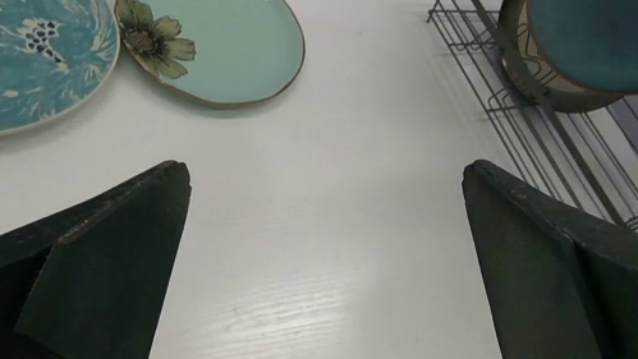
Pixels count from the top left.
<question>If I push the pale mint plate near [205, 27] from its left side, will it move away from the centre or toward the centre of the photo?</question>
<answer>toward the centre</answer>
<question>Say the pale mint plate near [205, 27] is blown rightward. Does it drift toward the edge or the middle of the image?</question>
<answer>the middle</answer>
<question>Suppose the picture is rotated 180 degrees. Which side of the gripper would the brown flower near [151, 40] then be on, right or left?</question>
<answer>right</answer>
